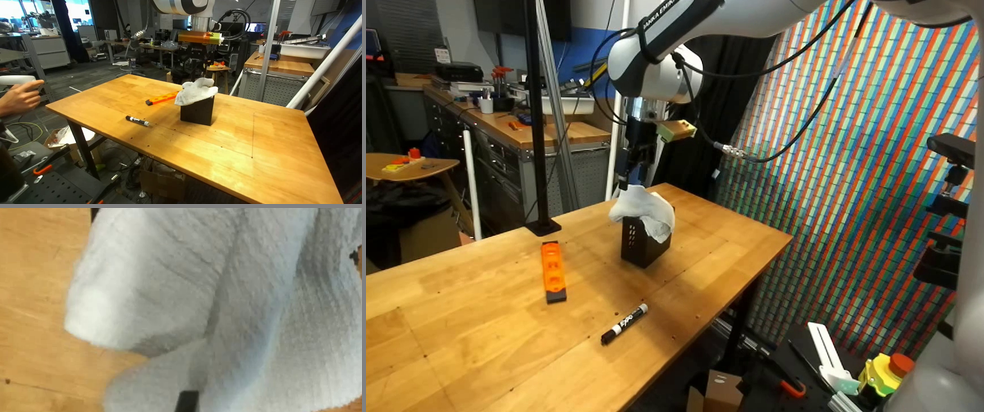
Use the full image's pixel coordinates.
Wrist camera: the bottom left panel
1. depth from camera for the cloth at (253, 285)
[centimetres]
around 17.3 centimetres
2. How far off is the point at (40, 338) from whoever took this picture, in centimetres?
around 37.3 centimetres
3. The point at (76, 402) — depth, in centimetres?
around 39.2 centimetres
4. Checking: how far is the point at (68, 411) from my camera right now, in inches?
around 15.5 inches
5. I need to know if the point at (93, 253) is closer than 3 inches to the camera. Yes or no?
no
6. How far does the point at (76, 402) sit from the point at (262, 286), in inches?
around 10.7 inches
